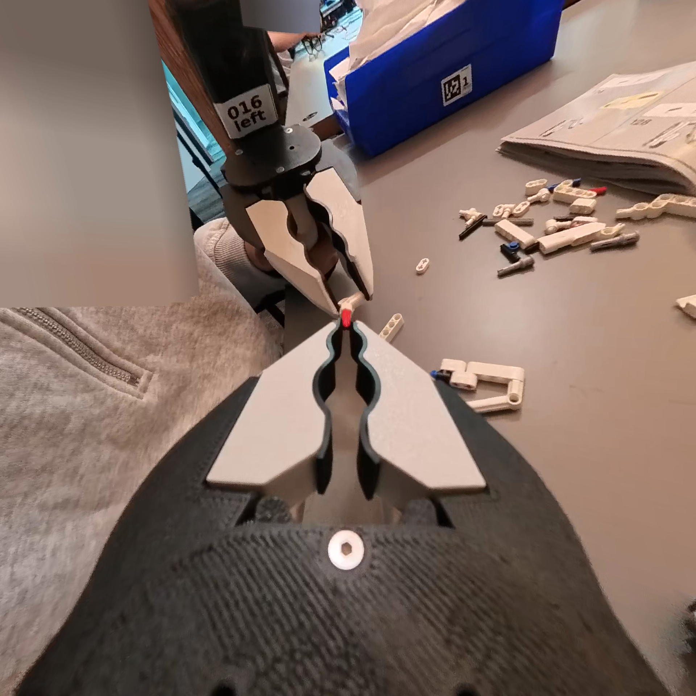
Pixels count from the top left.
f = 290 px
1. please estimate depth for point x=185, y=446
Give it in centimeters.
7.2
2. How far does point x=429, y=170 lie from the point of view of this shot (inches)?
13.9
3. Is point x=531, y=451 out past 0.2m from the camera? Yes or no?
no
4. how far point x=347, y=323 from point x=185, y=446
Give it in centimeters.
9.1
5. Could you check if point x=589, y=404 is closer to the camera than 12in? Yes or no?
yes
